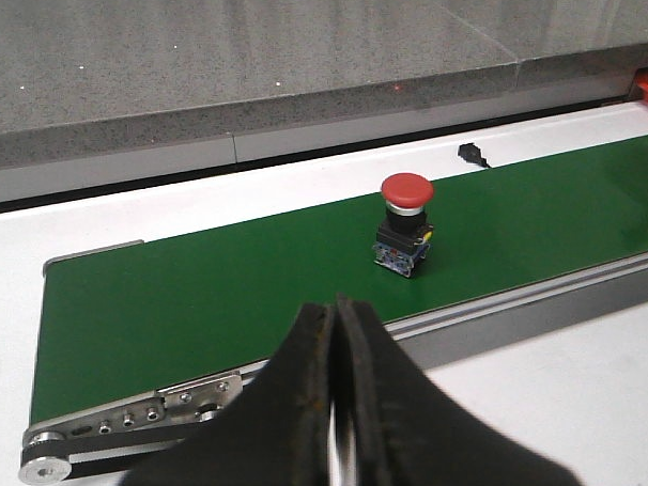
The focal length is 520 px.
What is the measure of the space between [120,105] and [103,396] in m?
0.357

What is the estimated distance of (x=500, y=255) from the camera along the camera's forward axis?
1.409 ft

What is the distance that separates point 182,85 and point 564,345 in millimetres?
491

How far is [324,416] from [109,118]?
561mm

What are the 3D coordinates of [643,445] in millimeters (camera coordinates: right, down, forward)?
(228, 145, 381)

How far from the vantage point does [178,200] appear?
61.0 cm

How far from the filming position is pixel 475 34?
73.0 cm

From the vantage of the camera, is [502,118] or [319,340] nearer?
[319,340]

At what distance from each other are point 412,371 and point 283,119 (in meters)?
0.561

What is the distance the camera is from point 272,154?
2.161 feet

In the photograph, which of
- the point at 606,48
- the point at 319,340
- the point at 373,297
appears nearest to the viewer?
the point at 319,340

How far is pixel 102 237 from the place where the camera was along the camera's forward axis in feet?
1.848

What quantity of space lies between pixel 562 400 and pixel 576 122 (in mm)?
462

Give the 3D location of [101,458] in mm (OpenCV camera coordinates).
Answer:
(-135, 131, 330)

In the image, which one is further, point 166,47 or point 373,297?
point 166,47

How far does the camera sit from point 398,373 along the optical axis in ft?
0.285

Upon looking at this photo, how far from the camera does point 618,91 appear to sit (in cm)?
75.9

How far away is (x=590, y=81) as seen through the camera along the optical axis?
2.394 feet

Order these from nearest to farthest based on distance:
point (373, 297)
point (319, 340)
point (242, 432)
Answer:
point (242, 432), point (319, 340), point (373, 297)

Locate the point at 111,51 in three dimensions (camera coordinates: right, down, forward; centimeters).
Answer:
(-28.6, -25.8, 70.4)

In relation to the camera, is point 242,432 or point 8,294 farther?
point 8,294

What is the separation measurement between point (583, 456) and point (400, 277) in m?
0.177

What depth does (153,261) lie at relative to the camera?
0.437 m
